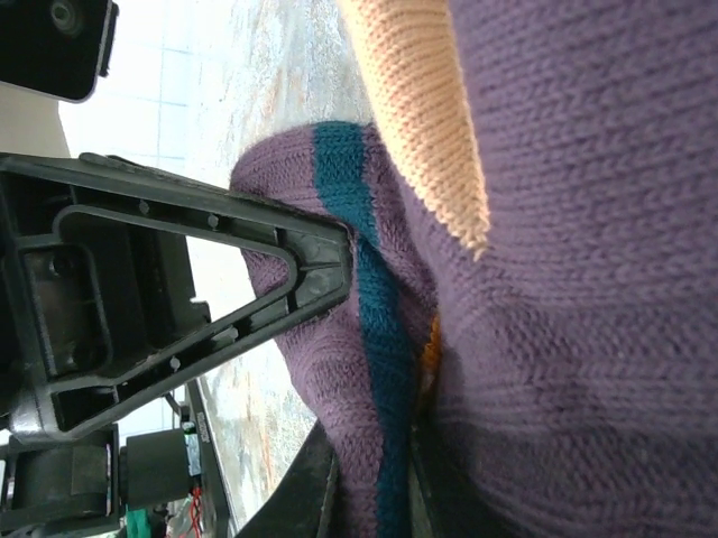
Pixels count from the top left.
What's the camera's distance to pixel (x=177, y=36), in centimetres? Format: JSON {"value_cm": 55.0}
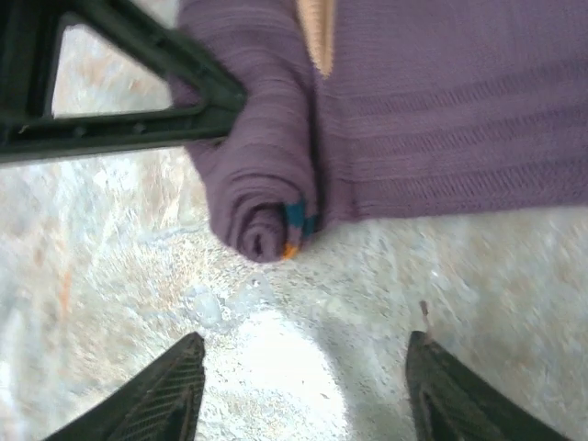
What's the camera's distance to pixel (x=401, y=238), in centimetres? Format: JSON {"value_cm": 11.0}
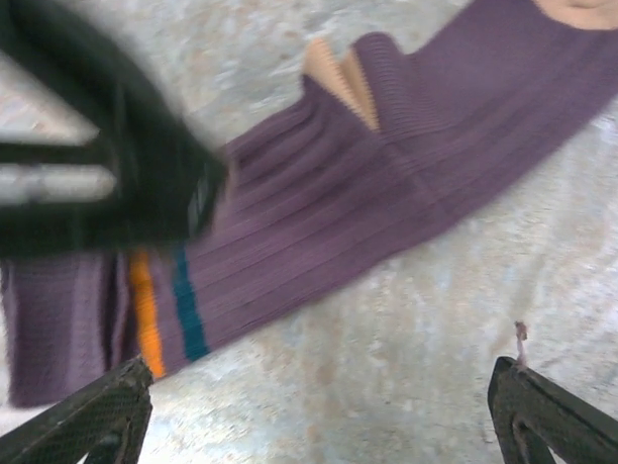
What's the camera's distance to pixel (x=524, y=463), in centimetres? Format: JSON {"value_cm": 7.9}
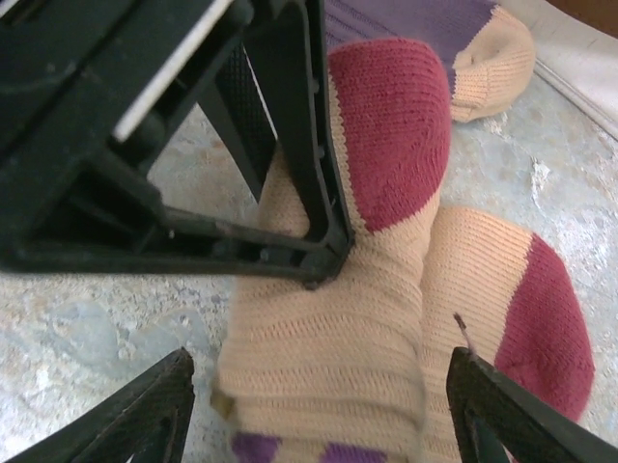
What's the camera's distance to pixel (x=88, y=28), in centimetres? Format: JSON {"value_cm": 3.3}
